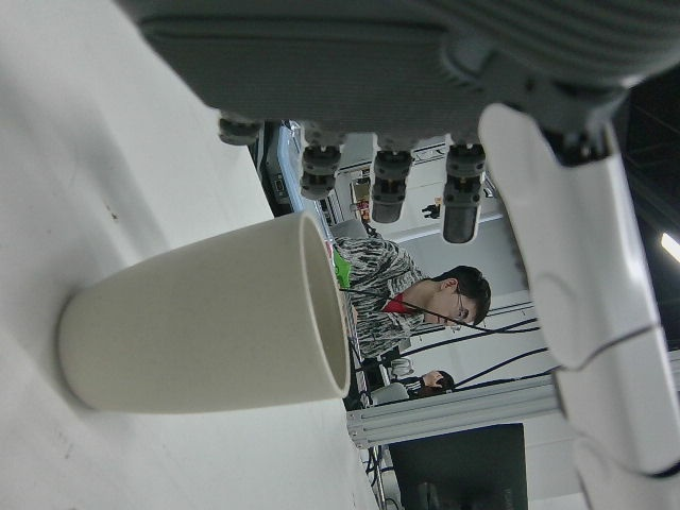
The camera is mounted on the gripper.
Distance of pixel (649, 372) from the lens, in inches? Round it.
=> around 3 inches
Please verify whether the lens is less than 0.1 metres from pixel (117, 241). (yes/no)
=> no
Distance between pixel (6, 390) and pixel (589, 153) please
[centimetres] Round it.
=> around 19 centimetres
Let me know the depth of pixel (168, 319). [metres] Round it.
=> around 0.18 metres
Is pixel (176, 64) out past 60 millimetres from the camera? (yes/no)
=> yes
